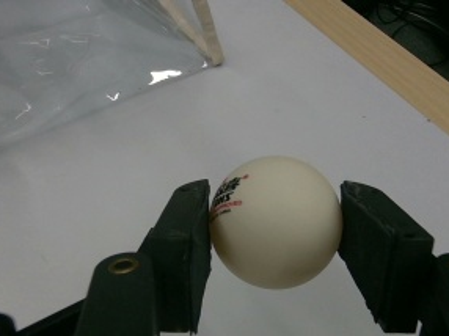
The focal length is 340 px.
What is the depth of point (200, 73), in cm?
27.8
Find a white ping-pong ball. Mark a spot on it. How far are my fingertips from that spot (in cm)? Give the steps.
Where the fingertips would meet: at (274, 214), depth ≈ 11.2 cm
White ping-pong ball: at (277, 215), depth ≈ 8.0 cm
Forward = object depth - fingertip depth = 8.0 - 11.2 = -3.2 cm
Right of the fingertips ≈ -0.2 cm
Down from the fingertips ≈ -0.2 cm
Total distance = √(forward² + right² + down²) = √((-3.2)² + (-0.2)² + (-0.2)²) = 3.2 cm
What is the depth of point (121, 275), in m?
0.066
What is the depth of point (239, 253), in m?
0.084
